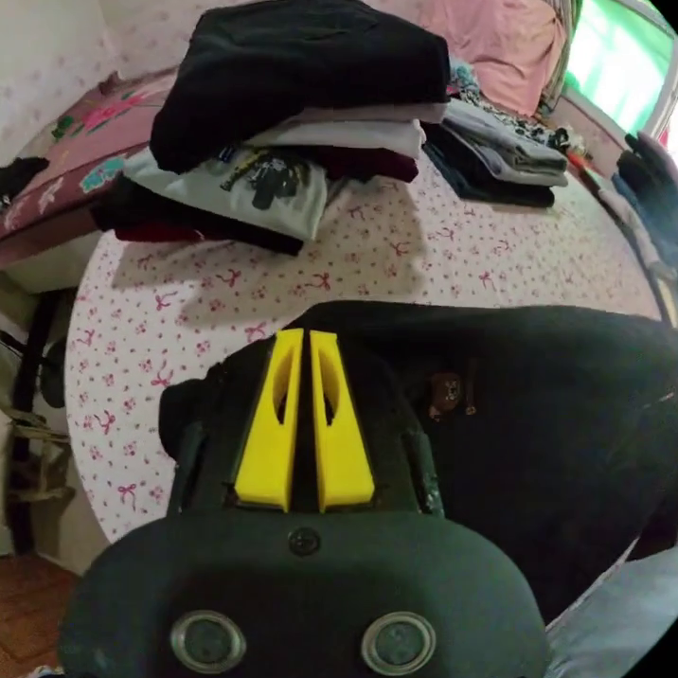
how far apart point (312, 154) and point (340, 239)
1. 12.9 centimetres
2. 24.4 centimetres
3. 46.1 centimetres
1. 12.9 centimetres
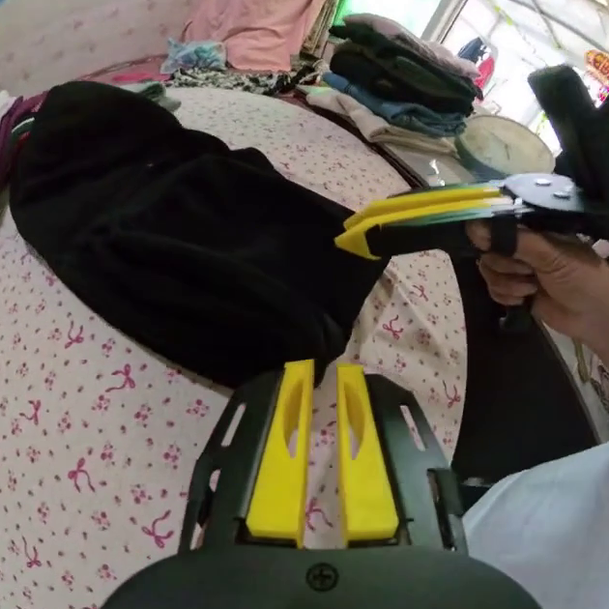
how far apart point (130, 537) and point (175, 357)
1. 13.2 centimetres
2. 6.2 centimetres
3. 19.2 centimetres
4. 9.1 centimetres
1. 13.2 centimetres
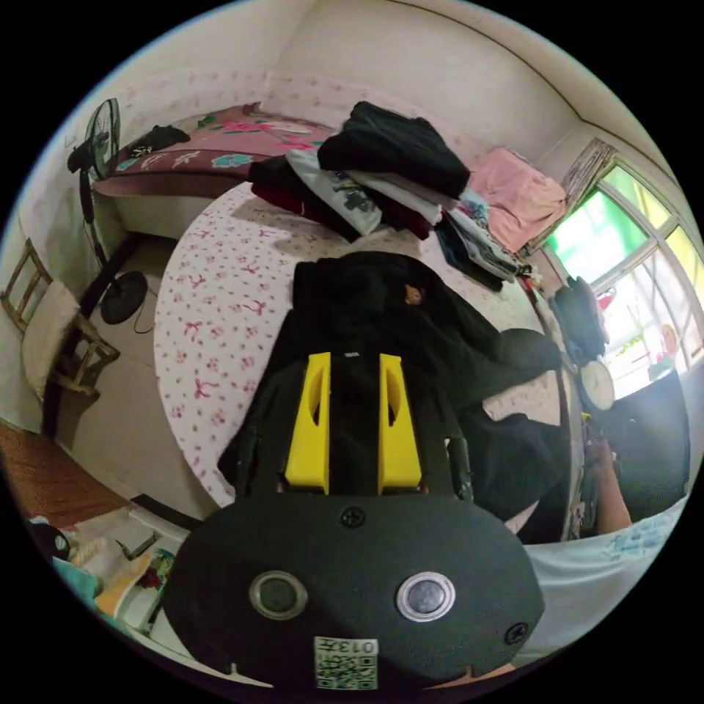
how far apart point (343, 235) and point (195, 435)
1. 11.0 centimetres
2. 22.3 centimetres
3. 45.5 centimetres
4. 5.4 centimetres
3. 45.5 centimetres
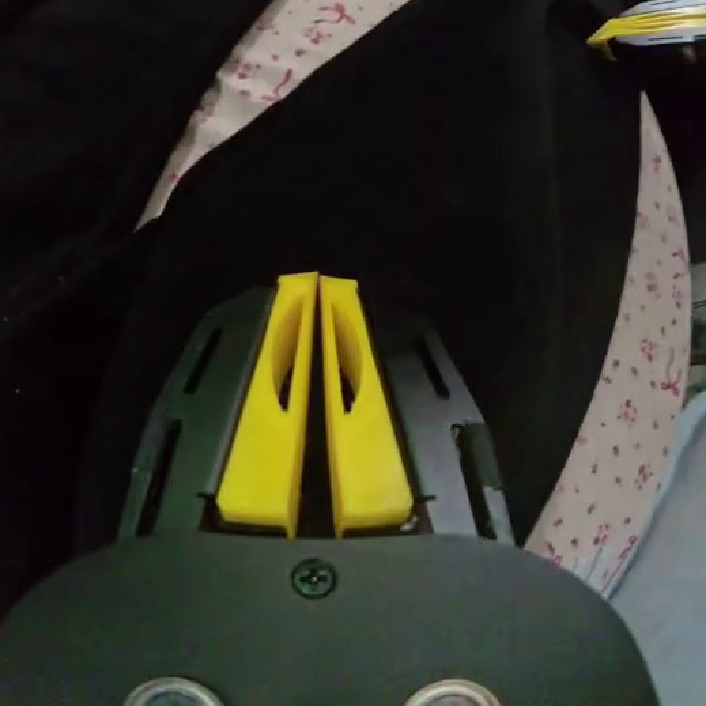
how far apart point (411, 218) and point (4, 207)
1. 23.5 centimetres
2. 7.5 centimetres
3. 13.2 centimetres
1. 23.5 centimetres
